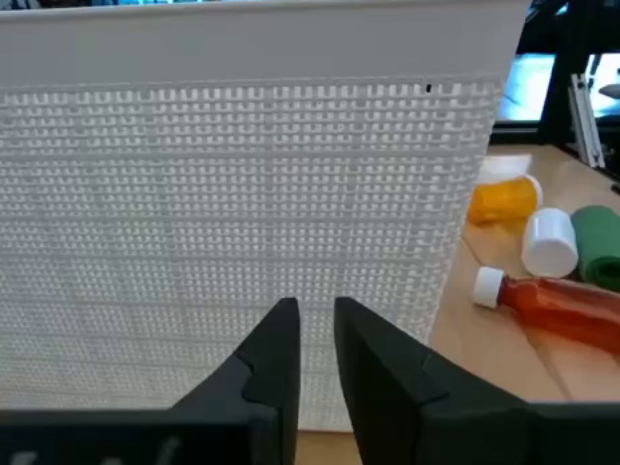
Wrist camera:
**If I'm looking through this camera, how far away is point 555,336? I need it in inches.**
12.7 inches.

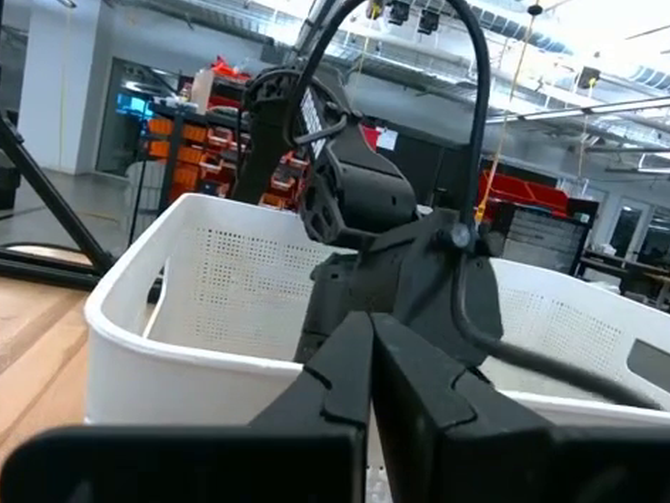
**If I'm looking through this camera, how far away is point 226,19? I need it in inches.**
180.1 inches.

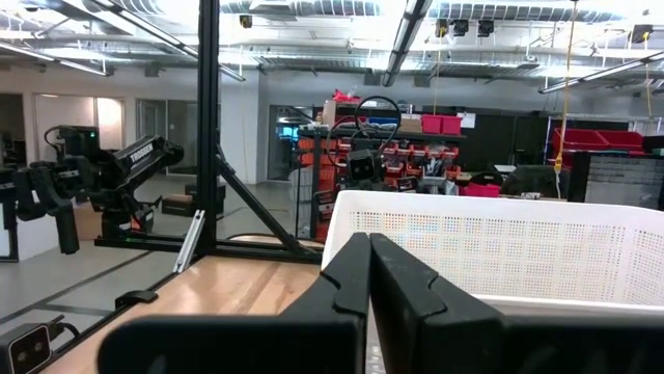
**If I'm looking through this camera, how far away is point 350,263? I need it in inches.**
3.2 inches.

